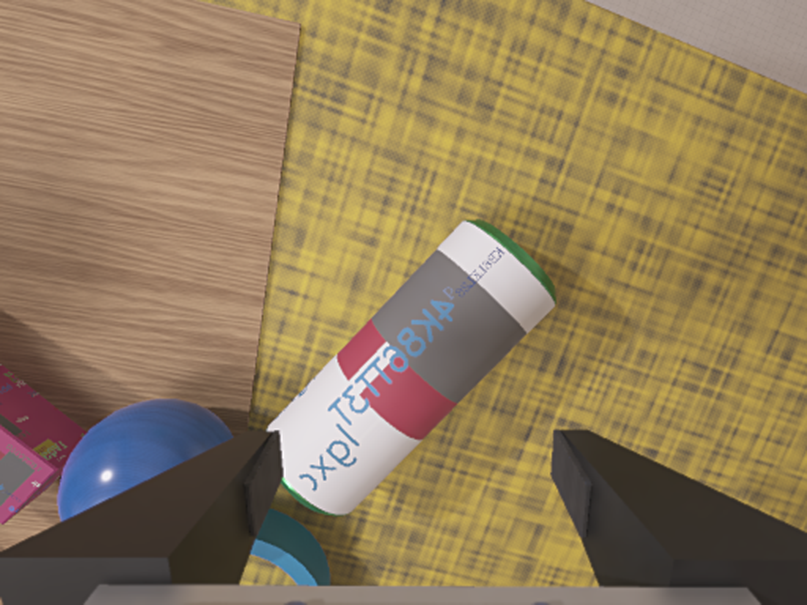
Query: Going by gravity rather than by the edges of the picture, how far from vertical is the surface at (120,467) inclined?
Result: 53 degrees.
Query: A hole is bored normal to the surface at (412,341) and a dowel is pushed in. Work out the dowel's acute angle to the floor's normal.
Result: 28 degrees.
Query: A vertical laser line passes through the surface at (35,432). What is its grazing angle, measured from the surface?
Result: 0 degrees.
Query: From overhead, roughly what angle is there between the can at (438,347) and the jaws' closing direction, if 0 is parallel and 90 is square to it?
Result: 46 degrees.
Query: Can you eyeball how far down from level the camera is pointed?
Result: 80 degrees.
